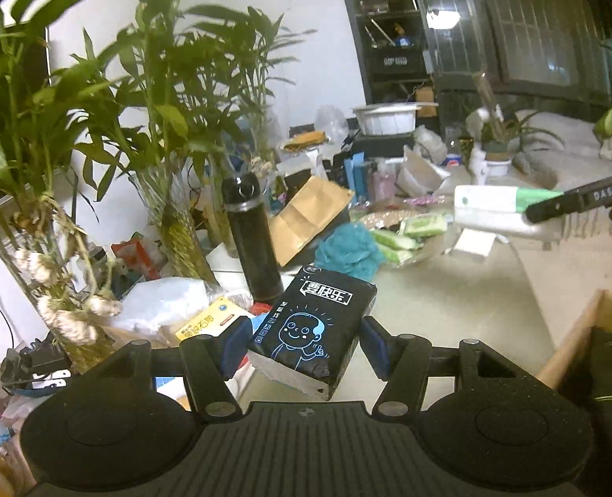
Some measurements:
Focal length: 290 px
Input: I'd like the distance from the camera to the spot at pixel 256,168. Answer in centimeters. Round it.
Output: approximately 54 cm
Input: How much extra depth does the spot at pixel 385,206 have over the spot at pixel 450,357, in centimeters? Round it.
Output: approximately 66 cm
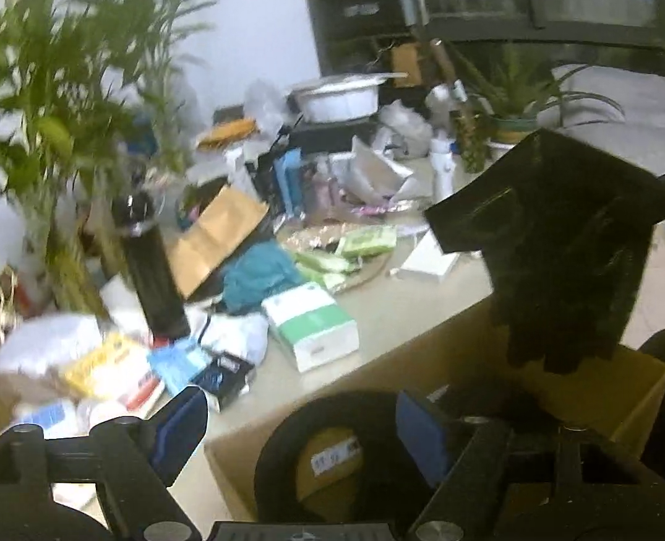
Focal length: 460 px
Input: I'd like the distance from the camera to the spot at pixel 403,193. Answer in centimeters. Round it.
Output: approximately 99 cm
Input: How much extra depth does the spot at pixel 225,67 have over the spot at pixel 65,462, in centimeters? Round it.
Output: approximately 155 cm
